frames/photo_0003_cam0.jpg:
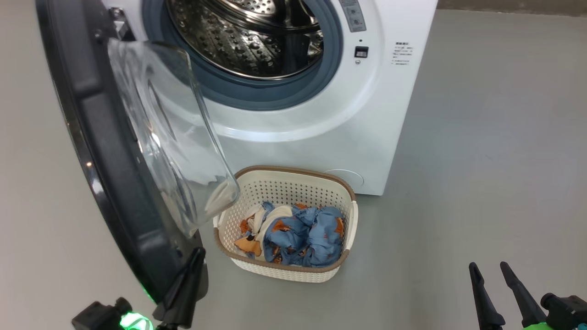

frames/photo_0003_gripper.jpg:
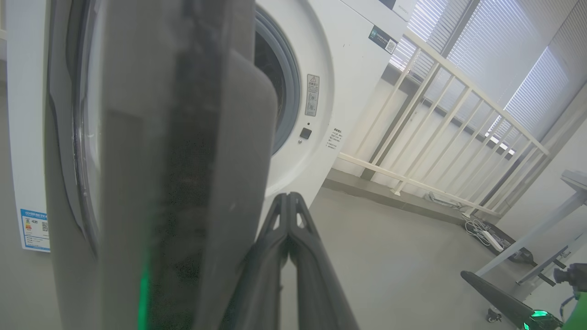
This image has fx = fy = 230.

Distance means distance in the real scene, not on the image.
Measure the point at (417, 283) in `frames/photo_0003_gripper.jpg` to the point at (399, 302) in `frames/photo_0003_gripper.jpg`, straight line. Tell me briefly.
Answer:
Around 15.6 centimeters.
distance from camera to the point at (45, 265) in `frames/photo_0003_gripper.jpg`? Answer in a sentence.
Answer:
It's roughly 43.5 centimeters from the lens.
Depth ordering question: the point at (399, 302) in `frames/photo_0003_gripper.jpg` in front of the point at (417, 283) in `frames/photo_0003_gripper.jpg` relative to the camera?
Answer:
yes
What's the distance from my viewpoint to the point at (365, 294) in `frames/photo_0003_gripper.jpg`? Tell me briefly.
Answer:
67.0 centimeters from the camera.
